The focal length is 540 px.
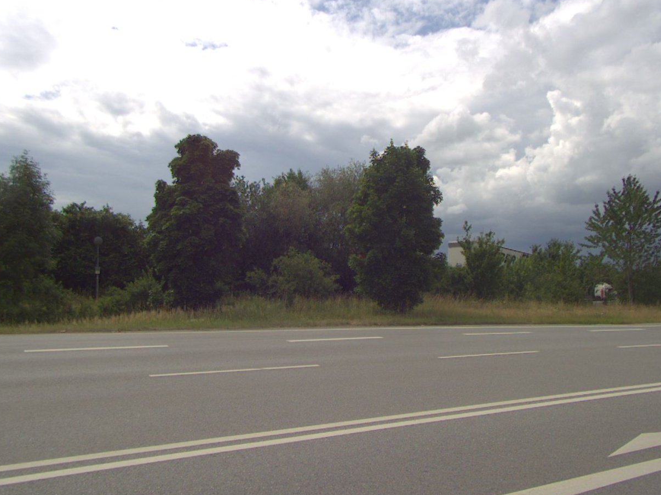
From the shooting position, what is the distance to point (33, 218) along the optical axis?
79.2ft

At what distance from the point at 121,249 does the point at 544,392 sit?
28.8 m

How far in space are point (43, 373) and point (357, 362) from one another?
5035mm

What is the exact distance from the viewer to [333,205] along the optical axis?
3776 centimetres

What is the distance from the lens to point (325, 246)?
36795 mm

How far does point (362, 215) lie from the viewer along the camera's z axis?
86.9 feet

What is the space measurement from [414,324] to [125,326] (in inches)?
371

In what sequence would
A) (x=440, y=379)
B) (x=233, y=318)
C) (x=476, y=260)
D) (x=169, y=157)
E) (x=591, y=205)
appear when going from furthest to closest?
1. (x=591, y=205)
2. (x=476, y=260)
3. (x=169, y=157)
4. (x=233, y=318)
5. (x=440, y=379)

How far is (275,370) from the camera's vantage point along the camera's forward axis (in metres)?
8.42

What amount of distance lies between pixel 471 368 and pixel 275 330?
23.0ft

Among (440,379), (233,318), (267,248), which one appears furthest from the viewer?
(267,248)

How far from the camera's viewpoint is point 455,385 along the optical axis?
770cm

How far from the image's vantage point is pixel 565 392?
290 inches

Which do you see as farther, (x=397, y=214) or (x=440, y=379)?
(x=397, y=214)

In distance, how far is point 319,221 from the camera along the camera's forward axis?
3789 cm

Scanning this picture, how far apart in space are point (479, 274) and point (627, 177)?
13.5 m

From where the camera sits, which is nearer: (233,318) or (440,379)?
(440,379)

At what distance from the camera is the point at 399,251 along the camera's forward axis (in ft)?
87.7

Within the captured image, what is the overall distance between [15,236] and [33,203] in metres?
2.13

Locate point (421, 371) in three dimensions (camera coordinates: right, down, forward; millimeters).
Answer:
(1446, 1923, 8734)

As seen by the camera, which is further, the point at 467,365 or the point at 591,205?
the point at 591,205

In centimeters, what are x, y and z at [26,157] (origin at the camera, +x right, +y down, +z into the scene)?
(-1447, -415, 2482)

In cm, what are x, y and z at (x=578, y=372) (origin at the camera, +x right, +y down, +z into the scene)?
(412, 201, 929)
